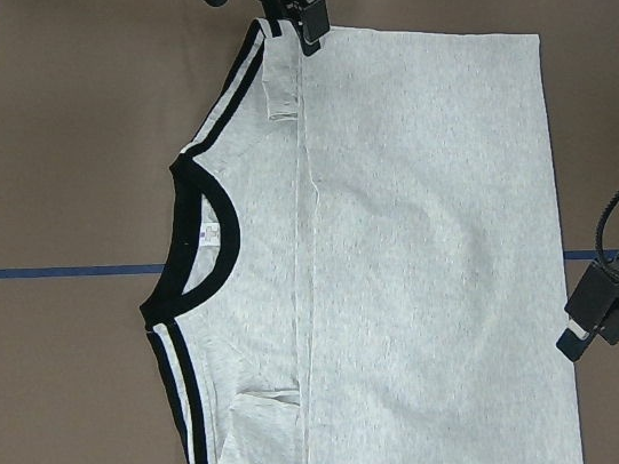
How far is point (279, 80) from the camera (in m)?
0.91
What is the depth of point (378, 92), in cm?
90.8
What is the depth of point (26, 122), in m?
0.89
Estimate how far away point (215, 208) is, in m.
0.85
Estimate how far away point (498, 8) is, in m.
0.98
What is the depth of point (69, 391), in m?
0.77
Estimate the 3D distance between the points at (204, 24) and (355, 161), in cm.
26.1
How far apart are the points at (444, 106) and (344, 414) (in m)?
0.36
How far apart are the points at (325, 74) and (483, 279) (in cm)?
29.6
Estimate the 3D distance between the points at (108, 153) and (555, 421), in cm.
55.0
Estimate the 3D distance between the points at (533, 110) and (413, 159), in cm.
15.2
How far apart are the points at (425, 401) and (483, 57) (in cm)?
40.2
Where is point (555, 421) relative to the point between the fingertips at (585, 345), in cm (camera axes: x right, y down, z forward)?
-0.8, 9.2, 7.9
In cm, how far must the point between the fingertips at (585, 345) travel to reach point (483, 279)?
15.9
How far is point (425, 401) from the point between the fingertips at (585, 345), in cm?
17.6
